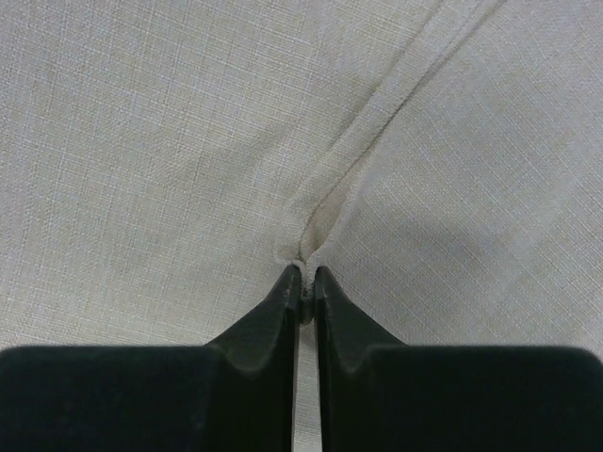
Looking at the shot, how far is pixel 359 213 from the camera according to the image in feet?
0.49

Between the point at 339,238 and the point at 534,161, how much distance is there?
0.257 feet

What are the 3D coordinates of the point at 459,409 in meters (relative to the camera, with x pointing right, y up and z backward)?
(0.012, -0.014, -0.031)

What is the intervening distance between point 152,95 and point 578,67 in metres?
0.15

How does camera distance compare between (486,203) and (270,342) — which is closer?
(270,342)

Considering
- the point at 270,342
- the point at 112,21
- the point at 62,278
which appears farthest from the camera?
the point at 62,278

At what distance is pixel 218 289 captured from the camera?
0.505ft

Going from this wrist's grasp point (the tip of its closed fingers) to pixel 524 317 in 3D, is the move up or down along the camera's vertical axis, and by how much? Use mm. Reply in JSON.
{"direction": "down", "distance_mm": 20}

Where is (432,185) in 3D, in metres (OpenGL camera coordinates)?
(0.048, 0.015, -0.150)

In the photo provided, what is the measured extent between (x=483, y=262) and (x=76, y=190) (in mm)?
152

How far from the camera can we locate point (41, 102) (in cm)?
13.3

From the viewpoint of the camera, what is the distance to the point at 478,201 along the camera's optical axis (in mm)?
153

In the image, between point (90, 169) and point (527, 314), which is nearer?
point (90, 169)

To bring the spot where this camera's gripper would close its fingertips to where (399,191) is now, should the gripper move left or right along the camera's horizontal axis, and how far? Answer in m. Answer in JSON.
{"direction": "right", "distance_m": 0.034}

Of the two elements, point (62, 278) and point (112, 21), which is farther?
point (62, 278)

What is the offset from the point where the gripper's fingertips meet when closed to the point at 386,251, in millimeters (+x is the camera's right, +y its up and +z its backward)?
(30, 8, -6)

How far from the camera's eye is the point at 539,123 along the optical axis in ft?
0.48

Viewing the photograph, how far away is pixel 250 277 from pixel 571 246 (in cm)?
12.8

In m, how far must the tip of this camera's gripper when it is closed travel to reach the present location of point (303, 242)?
0.01

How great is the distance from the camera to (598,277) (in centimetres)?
16.5

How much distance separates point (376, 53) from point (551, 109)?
6.8 centimetres

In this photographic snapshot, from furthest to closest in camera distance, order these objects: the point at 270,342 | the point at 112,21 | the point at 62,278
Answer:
the point at 62,278, the point at 112,21, the point at 270,342

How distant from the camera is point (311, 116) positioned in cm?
14.0

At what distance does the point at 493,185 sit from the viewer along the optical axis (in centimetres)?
15.1

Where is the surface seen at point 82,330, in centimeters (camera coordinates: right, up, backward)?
(-8.3, -3.9, -15.4)

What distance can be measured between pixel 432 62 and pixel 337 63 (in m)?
0.03

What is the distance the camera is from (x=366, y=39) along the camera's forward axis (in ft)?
0.44
